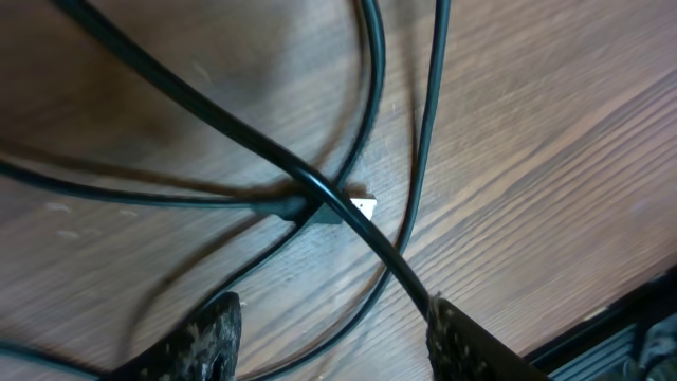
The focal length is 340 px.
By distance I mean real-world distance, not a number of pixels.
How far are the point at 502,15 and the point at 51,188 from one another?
166 millimetres

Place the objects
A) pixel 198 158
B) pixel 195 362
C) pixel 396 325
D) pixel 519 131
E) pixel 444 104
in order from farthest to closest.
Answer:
pixel 396 325 > pixel 519 131 > pixel 444 104 > pixel 198 158 > pixel 195 362

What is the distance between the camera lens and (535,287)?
232 millimetres

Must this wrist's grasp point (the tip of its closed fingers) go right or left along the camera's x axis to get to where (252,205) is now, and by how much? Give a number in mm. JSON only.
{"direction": "left", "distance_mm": 32}

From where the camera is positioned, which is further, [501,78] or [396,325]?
[396,325]

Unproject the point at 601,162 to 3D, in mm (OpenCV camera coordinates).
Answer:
(145, -16, 189)

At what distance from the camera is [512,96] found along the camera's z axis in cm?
14.7

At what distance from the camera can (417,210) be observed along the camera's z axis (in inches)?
6.39

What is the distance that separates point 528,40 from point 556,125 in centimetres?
4.9

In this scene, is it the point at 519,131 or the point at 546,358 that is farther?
the point at 546,358

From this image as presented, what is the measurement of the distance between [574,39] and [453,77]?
0.194 feet

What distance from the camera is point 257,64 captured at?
10.9 centimetres

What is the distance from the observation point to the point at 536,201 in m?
0.19

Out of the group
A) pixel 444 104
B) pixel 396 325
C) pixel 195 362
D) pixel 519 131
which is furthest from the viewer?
pixel 396 325

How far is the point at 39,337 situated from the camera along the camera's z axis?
13.1cm

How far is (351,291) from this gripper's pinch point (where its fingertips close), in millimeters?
81

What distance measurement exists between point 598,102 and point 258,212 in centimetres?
16.9

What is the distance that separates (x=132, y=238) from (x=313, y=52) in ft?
0.30

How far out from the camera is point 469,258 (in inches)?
7.60

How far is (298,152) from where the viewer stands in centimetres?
12.8

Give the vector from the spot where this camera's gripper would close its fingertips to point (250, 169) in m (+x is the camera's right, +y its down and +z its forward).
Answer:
(-0.032, -0.041, 0.030)

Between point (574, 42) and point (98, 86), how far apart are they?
0.584 ft

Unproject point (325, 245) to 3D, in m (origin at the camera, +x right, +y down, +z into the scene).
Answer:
(-0.006, 0.024, 0.154)

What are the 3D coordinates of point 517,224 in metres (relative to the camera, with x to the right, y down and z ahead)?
(0.100, 0.019, 0.192)

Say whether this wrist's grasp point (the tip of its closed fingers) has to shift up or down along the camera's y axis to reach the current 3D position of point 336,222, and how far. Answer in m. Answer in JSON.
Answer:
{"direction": "up", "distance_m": 0.020}

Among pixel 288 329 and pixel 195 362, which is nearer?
pixel 195 362

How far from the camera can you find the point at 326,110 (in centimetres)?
12.4
